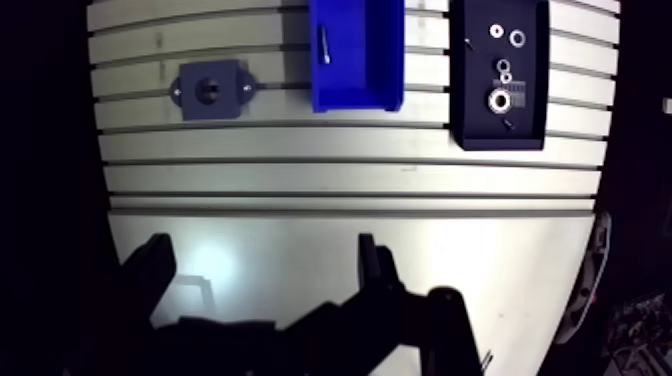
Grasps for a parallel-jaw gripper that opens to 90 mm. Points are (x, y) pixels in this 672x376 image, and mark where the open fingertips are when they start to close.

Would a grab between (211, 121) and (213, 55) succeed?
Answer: Yes

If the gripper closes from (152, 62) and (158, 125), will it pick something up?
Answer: No

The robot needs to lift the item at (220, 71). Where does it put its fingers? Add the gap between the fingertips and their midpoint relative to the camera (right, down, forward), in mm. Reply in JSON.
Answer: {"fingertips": [[210, 55], [212, 122]], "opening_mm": 90, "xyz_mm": [-158, -142, 470]}

